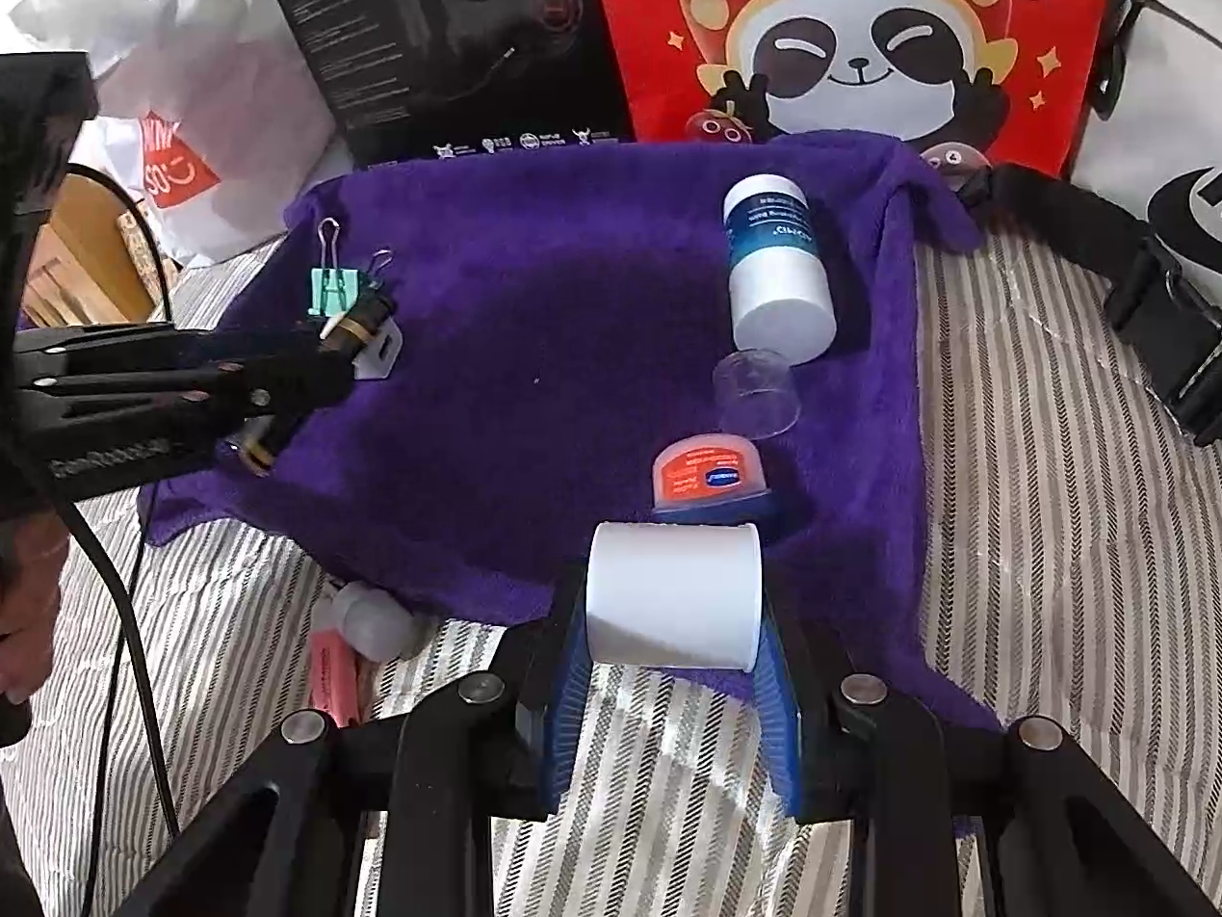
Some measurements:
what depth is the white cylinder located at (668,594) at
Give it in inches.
Around 4.0 in.

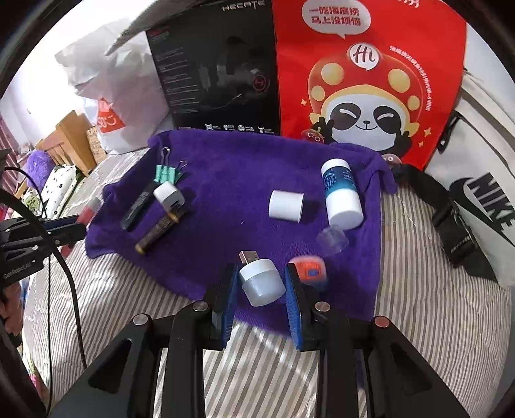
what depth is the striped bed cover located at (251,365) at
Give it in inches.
Around 5.3 in.

